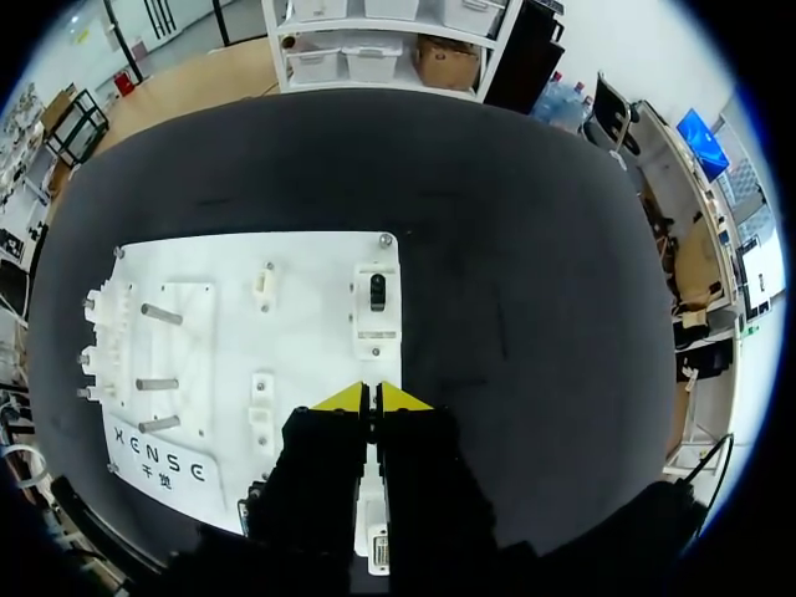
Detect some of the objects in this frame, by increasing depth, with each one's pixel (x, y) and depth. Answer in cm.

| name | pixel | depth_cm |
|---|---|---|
| white plastic connector holder | [261, 407] | 15.3 |
| white assembly board | [208, 346] | 15.8 |
| white plastic connector holder | [264, 287] | 16.5 |
| white shelf | [407, 78] | 104.3 |
| plastic water bottle | [544, 108] | 110.5 |

